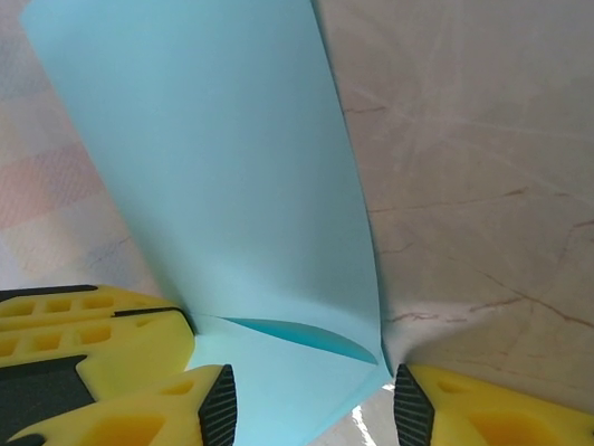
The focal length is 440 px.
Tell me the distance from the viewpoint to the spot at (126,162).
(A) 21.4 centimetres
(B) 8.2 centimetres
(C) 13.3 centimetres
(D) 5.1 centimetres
C
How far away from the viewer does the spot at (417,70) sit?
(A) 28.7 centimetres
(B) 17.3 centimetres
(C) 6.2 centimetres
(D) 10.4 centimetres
C
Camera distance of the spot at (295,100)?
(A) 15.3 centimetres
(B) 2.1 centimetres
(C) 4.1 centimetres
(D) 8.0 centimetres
D
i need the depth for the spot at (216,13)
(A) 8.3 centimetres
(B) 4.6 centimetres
A
